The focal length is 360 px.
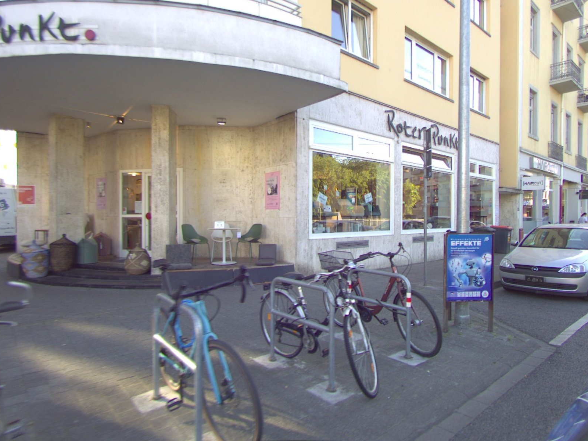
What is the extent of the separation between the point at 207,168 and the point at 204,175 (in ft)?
0.57

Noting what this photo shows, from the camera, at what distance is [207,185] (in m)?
9.08

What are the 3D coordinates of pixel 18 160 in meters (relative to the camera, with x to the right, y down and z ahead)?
(-7.49, -1.57, 9.96)

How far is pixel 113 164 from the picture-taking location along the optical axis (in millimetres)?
9652

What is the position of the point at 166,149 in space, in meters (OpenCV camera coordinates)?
(-2.59, -1.38, 7.43)

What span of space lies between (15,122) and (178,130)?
4119mm

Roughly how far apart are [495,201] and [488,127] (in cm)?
289

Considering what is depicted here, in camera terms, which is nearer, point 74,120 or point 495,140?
point 74,120

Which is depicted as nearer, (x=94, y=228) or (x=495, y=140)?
(x=94, y=228)

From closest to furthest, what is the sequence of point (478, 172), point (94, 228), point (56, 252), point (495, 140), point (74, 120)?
point (56, 252) → point (74, 120) → point (94, 228) → point (478, 172) → point (495, 140)

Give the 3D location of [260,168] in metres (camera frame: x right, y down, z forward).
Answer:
(-0.83, -1.23, 8.91)

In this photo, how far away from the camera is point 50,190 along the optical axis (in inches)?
321

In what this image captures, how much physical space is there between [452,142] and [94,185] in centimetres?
1127

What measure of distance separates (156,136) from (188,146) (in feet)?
5.25

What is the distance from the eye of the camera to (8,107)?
7.85 meters

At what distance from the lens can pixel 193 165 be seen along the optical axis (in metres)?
9.03

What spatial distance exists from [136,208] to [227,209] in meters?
2.43

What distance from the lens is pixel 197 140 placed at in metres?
9.03

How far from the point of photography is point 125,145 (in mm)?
9445

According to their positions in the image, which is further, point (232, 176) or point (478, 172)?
point (478, 172)

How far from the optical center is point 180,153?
9018 millimetres

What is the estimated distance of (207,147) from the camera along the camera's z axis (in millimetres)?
9056

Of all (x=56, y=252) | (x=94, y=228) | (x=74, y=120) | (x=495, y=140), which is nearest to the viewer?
(x=56, y=252)
